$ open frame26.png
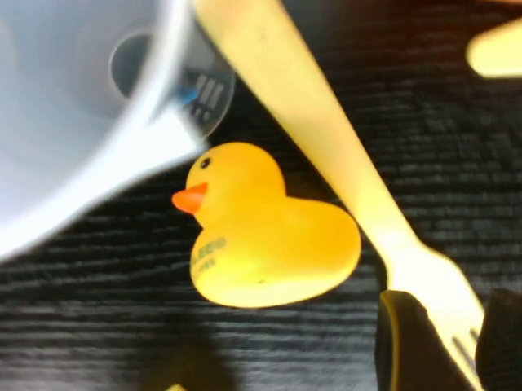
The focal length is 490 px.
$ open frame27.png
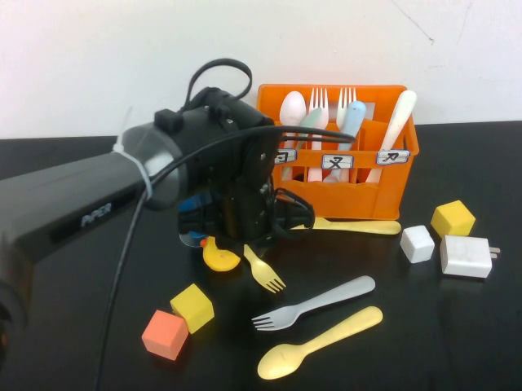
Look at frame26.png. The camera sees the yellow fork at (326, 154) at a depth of 0.159 meters.
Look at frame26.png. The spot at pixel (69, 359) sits 0.169 meters from the camera.
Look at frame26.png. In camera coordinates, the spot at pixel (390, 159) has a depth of 0.164 meters.
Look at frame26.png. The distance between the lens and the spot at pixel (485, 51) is 0.161 meters.
